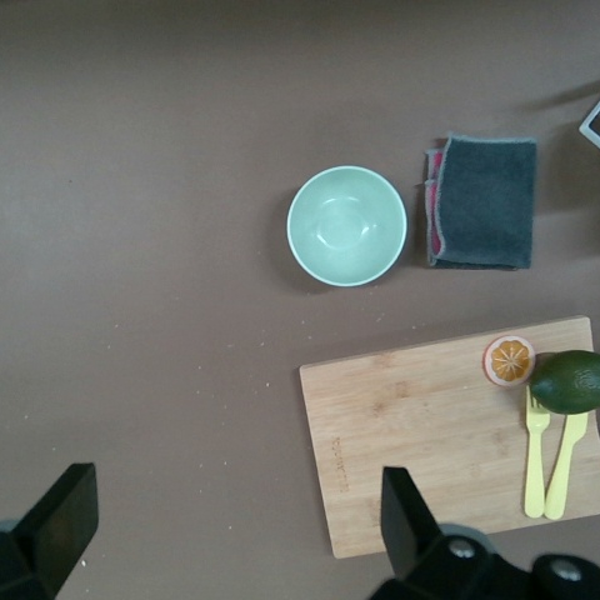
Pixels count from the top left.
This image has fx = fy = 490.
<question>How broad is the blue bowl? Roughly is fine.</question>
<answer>Somewhere near 120 mm.</answer>
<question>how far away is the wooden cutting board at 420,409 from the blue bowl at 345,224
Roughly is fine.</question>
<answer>Somewhere around 225 mm.</answer>
